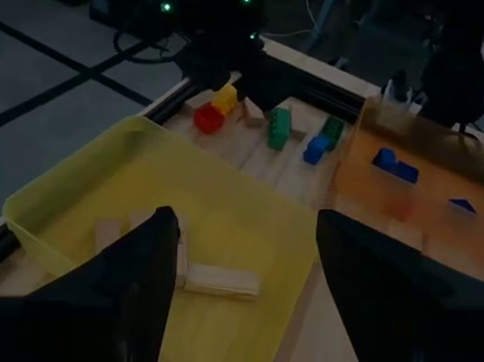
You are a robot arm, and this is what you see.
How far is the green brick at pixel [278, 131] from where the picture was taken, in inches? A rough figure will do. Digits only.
21
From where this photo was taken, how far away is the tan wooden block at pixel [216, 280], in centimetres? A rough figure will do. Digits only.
35
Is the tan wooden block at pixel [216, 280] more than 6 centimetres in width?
No
